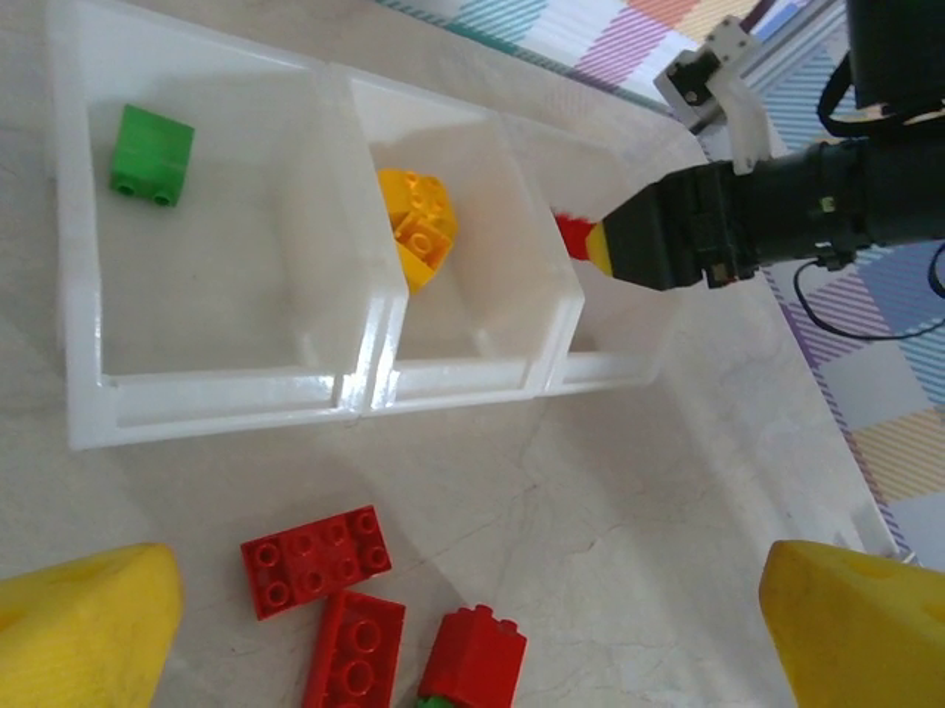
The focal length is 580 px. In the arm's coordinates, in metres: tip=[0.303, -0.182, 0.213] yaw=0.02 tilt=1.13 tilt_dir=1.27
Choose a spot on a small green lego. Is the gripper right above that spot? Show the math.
Small green lego: at (152, 148)
Where the gripper would land: (191, 666)
Gap right in the image ≈ -0.080 m
Gap up in the image ≈ 0.217 m
Image right, in the arm's axes = (cos(yaw), sin(yaw)) = (cos(0.02), sin(0.02)) = (1.000, 0.020)
Image up, in the arm's axes = (-sin(yaw), cos(yaw)) = (-0.020, 1.000)
Move = gap right × image right + gap up × image up = -0.080 × (1.000, 0.020) + 0.217 × (-0.020, 1.000) = (-0.084, 0.215) m
Goal = tip + move = (0.303, -0.182) + (-0.084, 0.215) = (0.219, 0.033) m
Length of the move = √((-0.084)² + 0.215²) = 0.231 m
Lined up (within 0.02 m)? 0.231 ≥ 0.02, so no
